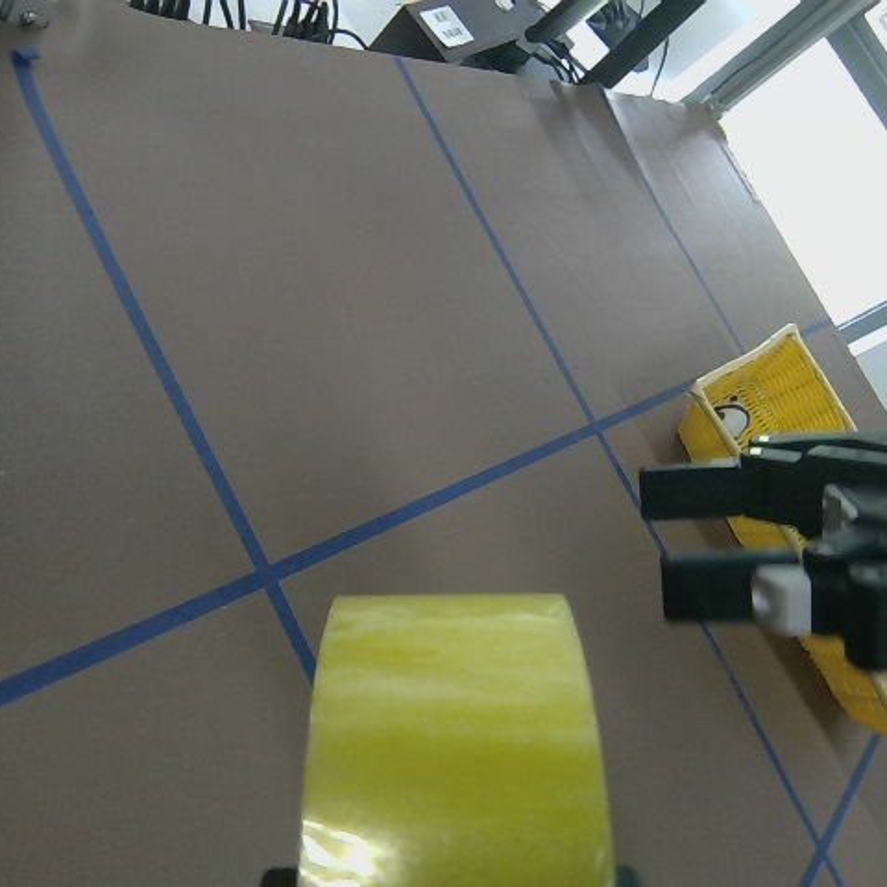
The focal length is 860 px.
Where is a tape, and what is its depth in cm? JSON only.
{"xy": [453, 771], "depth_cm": 13.4}
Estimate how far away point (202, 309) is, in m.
0.54
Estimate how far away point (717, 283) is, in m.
1.10
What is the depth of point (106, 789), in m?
0.38
